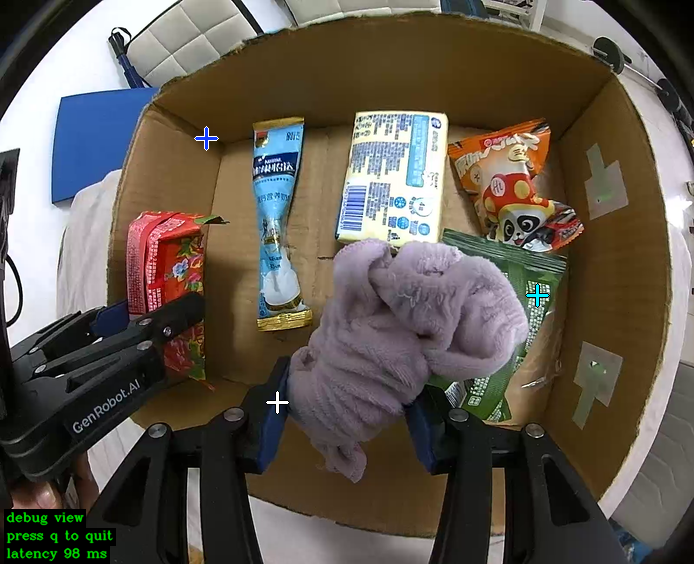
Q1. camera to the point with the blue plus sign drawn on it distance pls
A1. About 8.0 inches

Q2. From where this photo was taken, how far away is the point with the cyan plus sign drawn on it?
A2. About 5.0 inches

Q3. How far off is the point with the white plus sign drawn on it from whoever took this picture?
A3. About 3.4 inches

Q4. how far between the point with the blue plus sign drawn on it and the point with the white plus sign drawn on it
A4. About 9.9 inches

